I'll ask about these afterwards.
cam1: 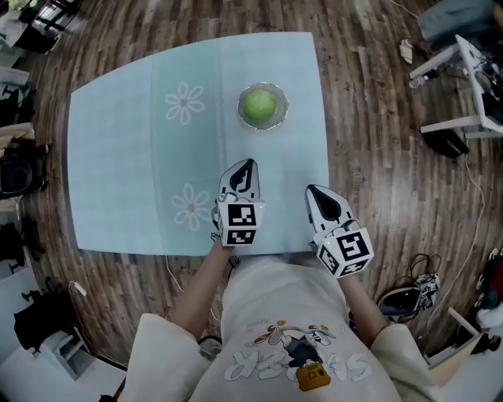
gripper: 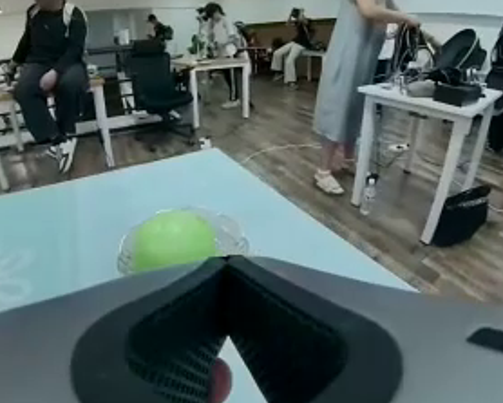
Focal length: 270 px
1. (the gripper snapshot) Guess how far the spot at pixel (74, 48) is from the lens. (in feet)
4.9 ft.
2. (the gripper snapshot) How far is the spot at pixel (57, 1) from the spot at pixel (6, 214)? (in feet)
6.0 ft.
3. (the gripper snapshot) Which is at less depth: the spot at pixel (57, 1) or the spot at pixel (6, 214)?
The spot at pixel (6, 214).
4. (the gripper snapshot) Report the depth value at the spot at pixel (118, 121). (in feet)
9.2 ft.
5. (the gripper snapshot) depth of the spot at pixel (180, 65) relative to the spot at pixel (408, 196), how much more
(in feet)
2.7 ft.
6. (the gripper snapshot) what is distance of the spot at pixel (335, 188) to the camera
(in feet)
6.1 ft.
